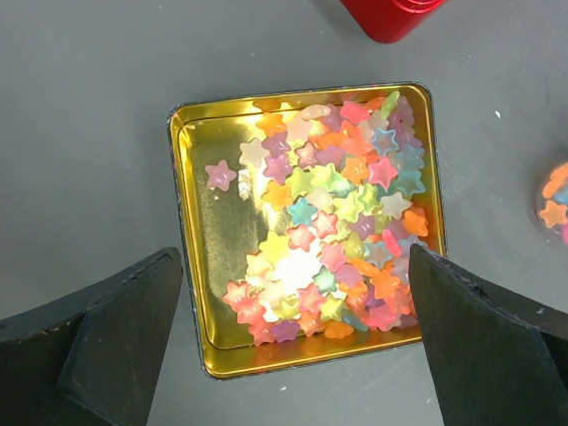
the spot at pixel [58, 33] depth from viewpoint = 10.7 inches
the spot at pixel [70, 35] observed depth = 10.7 inches
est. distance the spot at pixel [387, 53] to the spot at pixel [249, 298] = 8.4 inches
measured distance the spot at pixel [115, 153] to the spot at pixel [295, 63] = 5.8 inches
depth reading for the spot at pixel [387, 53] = 11.8 inches
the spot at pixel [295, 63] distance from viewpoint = 11.5 inches
